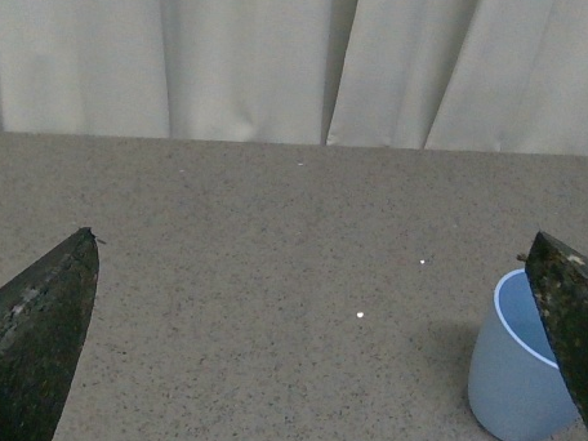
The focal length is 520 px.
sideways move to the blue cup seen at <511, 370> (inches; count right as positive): 6
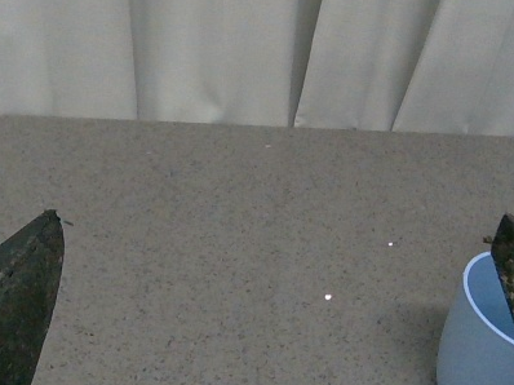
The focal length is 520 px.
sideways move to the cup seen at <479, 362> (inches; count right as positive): 6
